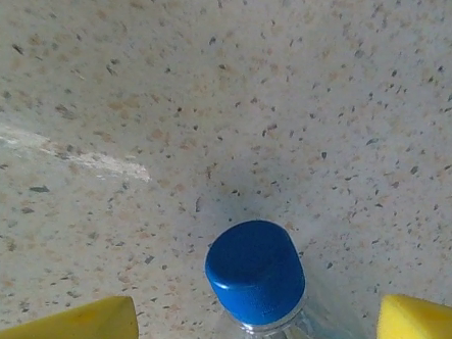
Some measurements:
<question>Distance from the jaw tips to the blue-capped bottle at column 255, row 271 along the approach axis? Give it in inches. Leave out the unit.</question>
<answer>1.1</answer>
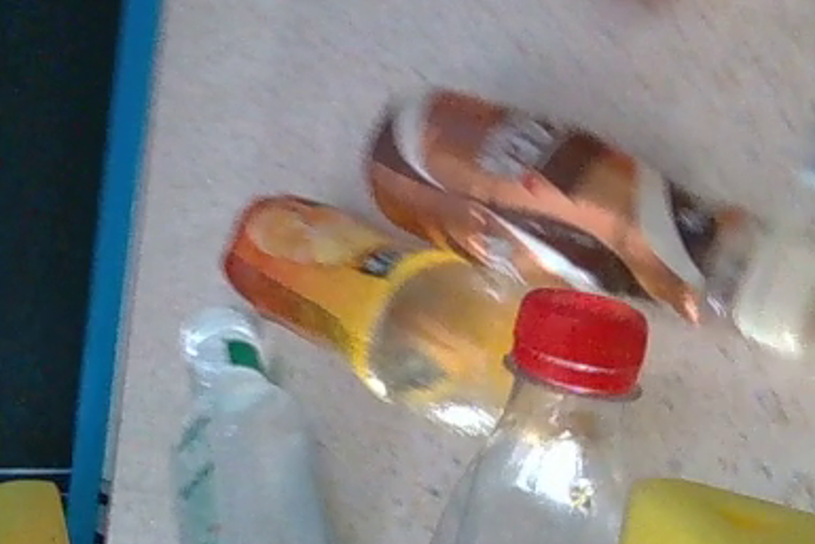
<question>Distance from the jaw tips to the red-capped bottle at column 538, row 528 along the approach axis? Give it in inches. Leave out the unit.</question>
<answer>2.7</answer>
